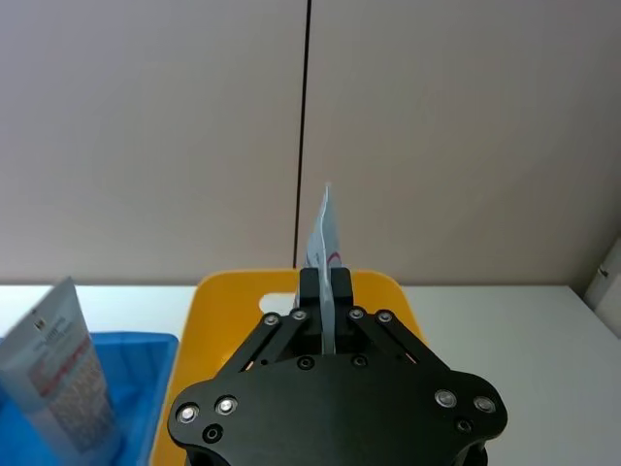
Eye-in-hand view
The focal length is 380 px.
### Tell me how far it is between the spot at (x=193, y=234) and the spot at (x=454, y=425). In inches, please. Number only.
17

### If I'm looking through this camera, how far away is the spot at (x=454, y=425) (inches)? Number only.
4

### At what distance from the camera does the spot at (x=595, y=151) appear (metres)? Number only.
0.47

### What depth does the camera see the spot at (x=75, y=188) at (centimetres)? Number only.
45

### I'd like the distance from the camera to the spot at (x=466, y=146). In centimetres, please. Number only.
45

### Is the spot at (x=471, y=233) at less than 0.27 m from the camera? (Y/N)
N

